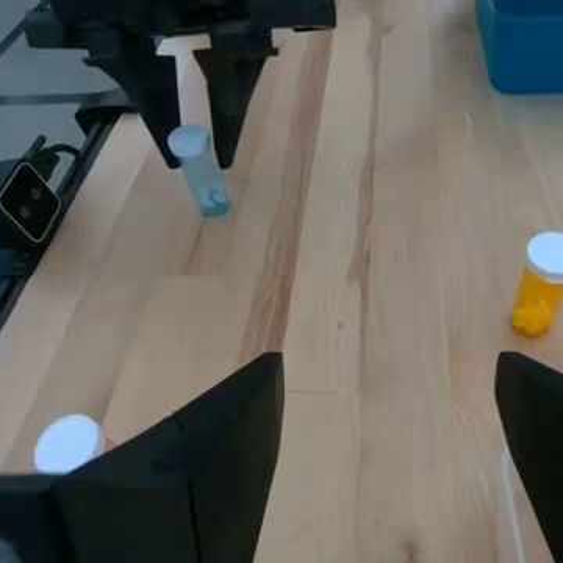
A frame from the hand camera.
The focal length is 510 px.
sideways alignment to the round white cap near (190, 138): 10.6 centimetres left.
the round white cap near (190, 138) depth along approach from the fingertips: 23.3 centimetres.
